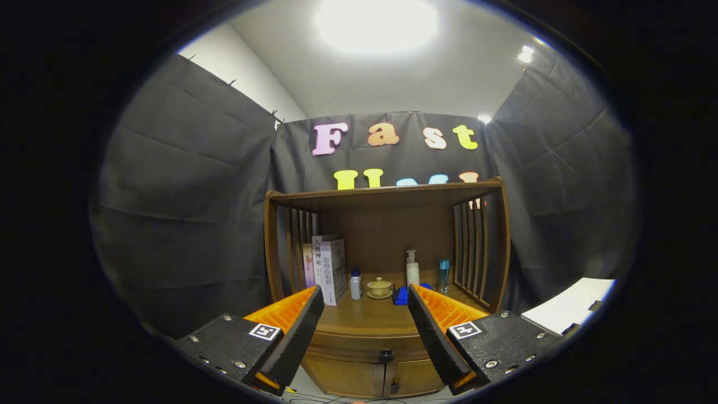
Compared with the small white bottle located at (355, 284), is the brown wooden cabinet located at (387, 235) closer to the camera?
no
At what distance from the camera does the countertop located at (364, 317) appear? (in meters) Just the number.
0.436
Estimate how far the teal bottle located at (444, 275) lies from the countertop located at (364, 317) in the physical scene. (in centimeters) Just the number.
31.3
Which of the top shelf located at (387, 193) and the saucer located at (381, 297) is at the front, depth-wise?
top shelf
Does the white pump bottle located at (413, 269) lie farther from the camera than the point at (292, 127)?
no
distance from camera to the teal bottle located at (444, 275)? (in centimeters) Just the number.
55.3
